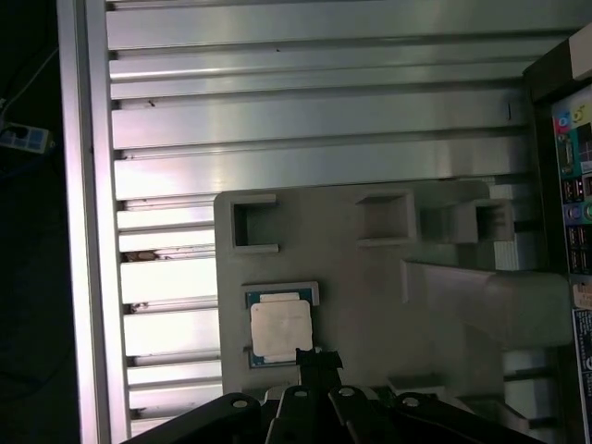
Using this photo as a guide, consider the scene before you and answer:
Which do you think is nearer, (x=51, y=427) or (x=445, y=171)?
(x=445, y=171)

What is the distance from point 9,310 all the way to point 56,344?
168mm

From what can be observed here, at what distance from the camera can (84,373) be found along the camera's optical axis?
0.273 metres

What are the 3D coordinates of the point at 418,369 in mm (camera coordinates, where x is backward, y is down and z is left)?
(-282, 111, -95)

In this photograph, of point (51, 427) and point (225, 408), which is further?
point (51, 427)

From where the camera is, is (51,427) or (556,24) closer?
(556,24)

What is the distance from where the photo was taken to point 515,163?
0.298 metres

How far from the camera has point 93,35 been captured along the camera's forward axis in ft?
0.934

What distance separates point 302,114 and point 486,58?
162mm

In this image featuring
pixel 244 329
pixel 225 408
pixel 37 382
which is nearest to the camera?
pixel 225 408

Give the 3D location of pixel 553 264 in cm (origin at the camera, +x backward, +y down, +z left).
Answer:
(-28.0, 2.9, -19.9)

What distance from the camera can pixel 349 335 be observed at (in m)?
0.279

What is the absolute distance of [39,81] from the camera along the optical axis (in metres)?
1.095

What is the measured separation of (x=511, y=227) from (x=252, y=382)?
21.5 centimetres

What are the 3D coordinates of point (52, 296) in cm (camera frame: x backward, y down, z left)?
(-106.0, 20.5, 71.4)

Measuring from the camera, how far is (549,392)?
0.956 feet

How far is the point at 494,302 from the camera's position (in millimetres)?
151

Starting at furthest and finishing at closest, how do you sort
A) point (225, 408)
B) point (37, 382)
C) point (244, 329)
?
point (37, 382), point (244, 329), point (225, 408)

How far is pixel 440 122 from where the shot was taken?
0.972 ft

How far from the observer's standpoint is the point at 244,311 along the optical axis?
0.274 meters

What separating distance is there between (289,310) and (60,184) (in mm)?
1081

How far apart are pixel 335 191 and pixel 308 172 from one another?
2.6 centimetres

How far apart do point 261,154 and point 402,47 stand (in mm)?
147
